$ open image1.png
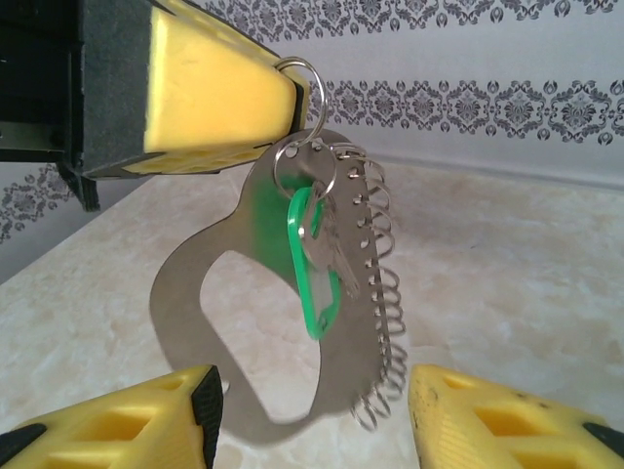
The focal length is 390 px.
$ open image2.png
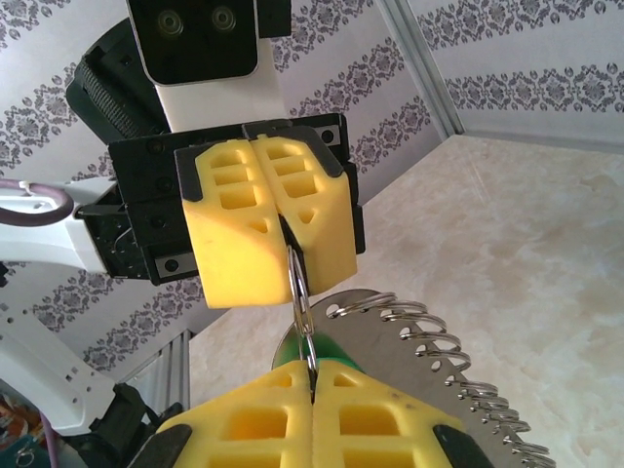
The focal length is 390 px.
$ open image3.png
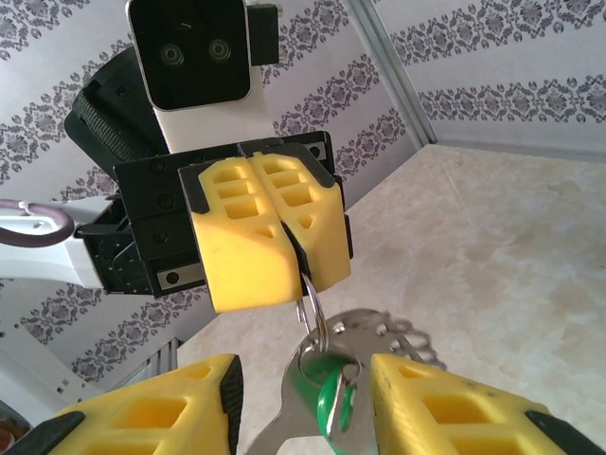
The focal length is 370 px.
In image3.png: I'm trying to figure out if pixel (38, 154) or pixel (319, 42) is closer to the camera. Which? pixel (38, 154)
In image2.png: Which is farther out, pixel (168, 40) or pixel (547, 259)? pixel (547, 259)
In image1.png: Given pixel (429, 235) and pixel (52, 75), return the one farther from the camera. pixel (429, 235)
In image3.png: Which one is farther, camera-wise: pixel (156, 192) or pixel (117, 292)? pixel (117, 292)
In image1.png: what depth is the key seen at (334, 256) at 113 mm
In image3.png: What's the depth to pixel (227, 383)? 82 mm
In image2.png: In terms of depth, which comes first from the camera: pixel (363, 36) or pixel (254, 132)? pixel (254, 132)
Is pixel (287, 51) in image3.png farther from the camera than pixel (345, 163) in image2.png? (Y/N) Y
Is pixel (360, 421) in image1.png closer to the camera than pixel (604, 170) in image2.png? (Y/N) Y
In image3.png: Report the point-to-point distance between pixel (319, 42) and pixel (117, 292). 658 mm
